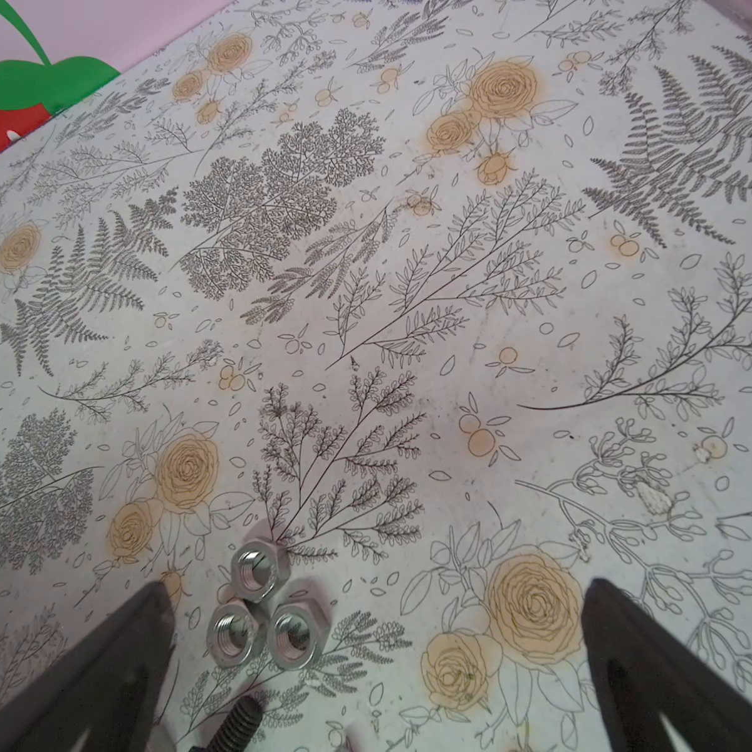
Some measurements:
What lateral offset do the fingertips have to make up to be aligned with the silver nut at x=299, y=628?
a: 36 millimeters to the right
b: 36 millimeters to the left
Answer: b
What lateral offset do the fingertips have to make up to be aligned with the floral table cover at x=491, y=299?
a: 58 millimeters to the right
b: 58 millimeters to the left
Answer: a
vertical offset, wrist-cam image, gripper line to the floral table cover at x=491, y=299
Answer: 19 millimeters up
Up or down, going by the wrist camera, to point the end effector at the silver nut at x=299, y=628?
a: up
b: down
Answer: b
